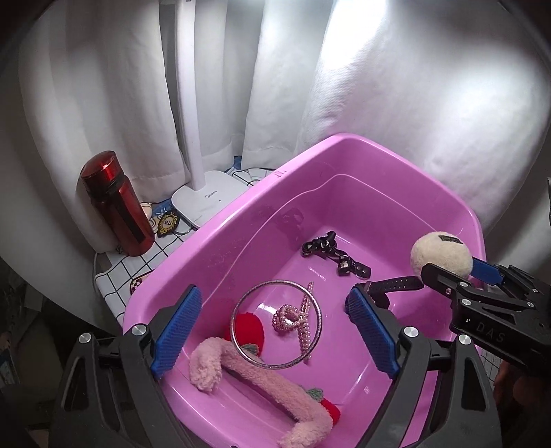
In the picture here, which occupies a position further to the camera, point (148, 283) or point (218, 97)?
point (218, 97)

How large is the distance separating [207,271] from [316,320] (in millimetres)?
199

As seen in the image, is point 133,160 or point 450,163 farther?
point 133,160

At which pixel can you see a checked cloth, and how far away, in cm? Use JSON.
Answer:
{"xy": [121, 269], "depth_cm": 30.0}

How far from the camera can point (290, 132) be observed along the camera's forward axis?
406 millimetres

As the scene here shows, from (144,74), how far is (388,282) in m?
0.438

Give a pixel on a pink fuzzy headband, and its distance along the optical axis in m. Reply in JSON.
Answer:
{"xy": [255, 376], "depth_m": 0.206}

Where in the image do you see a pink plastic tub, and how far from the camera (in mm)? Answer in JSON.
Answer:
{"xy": [220, 234], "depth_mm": 152}

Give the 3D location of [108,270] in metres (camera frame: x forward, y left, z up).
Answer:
(0.293, 0.305, -0.074)

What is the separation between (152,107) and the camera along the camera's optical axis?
0.795ft

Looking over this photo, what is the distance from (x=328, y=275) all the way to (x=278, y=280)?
0.085 m

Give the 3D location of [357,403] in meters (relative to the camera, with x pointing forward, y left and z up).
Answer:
(0.209, -0.117, -0.246)

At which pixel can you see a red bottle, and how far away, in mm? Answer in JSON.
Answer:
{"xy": [115, 203], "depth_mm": 235}

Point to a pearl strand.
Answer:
(293, 317)

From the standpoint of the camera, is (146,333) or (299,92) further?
(299,92)

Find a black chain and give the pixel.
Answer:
[331, 253]

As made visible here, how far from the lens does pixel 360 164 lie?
0.938 ft

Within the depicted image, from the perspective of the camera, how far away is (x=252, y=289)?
0.854 feet

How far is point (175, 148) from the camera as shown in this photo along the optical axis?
32.6 centimetres

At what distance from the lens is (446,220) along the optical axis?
0.237 meters

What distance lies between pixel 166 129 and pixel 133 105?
7.5cm

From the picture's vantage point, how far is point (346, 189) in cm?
32.0

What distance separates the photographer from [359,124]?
0.262 metres
